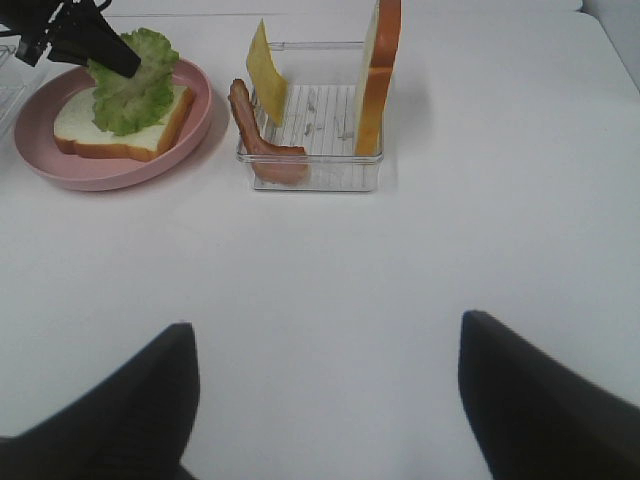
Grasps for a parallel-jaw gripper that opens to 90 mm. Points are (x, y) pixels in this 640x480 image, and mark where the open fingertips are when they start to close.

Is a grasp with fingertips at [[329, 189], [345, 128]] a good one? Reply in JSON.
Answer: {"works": false, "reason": "off_balance"}

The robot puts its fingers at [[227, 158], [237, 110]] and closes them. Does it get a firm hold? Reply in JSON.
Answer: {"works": false, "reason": "finger_hits_object"}

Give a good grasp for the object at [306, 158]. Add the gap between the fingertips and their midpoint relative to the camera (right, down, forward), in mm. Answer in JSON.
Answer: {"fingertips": [[305, 190], [311, 142]], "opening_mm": 66, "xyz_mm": [-11, -53, 479]}

